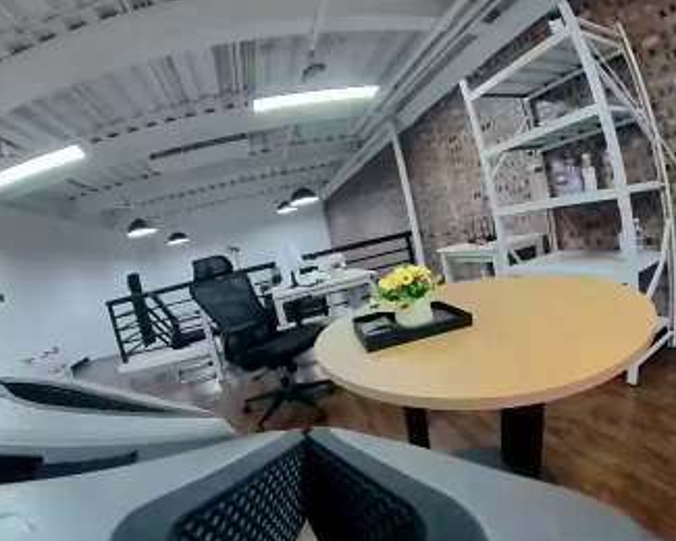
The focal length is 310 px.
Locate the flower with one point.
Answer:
(408, 286)

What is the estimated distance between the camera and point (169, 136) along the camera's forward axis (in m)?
3.357

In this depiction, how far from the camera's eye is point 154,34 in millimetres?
1623

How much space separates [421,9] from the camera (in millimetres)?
2078

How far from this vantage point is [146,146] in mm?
3315

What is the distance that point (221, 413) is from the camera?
2153mm

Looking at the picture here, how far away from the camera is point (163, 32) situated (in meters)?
1.636
